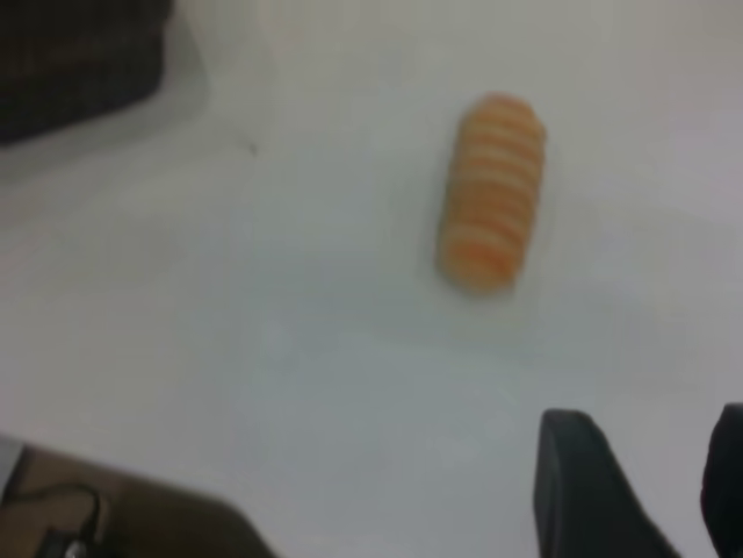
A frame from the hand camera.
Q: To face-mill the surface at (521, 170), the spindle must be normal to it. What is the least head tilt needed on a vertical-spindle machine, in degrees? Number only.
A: 23
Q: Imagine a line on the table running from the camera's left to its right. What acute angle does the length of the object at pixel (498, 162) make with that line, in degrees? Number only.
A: 76
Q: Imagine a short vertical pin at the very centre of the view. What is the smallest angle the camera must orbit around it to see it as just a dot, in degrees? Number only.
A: 26
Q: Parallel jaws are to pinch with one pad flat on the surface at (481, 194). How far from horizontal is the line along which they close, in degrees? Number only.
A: 83
